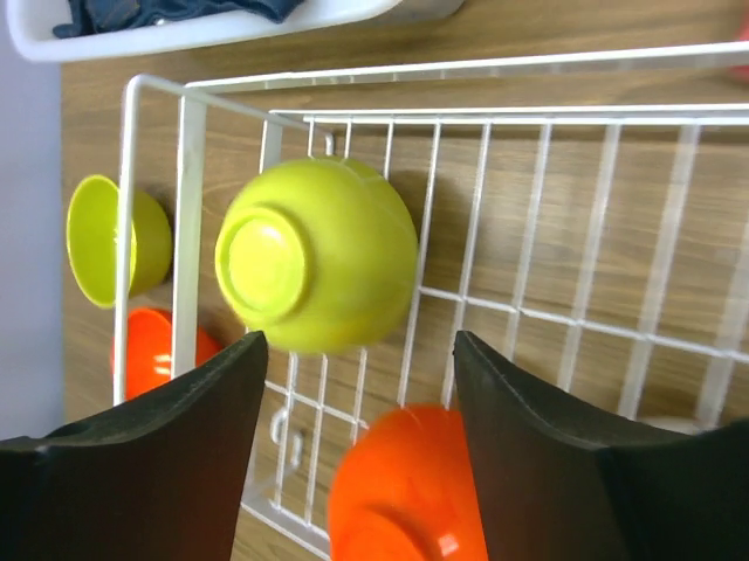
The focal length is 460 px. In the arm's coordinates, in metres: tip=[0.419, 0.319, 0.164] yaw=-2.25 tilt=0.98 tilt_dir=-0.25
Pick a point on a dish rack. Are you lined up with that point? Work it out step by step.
Dish rack: pixel (698, 133)
Where the gripper would land if lowered straight down: (491, 312)
Gap right in the picture ~ 0.099 m
Gap up in the picture ~ 0.084 m
Picture right, in the arm's axes = (cos(yaw), sin(yaw)) = (cos(-2.25), sin(-2.25)) = (-0.628, -0.778)
Picture up, in the arm's axes = (-sin(yaw), cos(yaw)) = (0.778, -0.628)
Move = gap right * picture right + gap up * picture up = 0.099 * (-0.628, -0.778) + 0.084 * (0.778, -0.628) = (0.003, -0.130) m
New position = tip + move = (0.419, 0.319) + (0.003, -0.130) = (0.422, 0.189) m
Length of the move = sqrt(0.003**2 + (-0.130)**2) = 0.130 m
Lined up (within 0.02 m)? 0.130 >= 0.02, so no
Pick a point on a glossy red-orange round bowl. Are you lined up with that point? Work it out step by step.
Glossy red-orange round bowl: pixel (402, 503)
Where the gripper would land if lowered straight down: (491, 312)
Gap right in the picture ~ -0.012 m
Gap up in the picture ~ -0.075 m
Picture right, in the arm's axes = (cos(yaw), sin(yaw)) = (cos(-2.25), sin(-2.25)) = (-0.628, -0.778)
Picture up, in the arm's axes = (-sin(yaw), cos(yaw)) = (0.778, -0.628)
Move = gap right * picture right + gap up * picture up = -0.012 * (-0.628, -0.778) + (-0.075) * (0.778, -0.628) = (-0.051, 0.056) m
New position = tip + move = (0.419, 0.319) + (-0.051, 0.056) = (0.368, 0.375) m
Length of the move = sqrt((-0.051)**2 + 0.056**2) = 0.076 m
Lined up (within 0.02 m)? 0.076 >= 0.02, so no
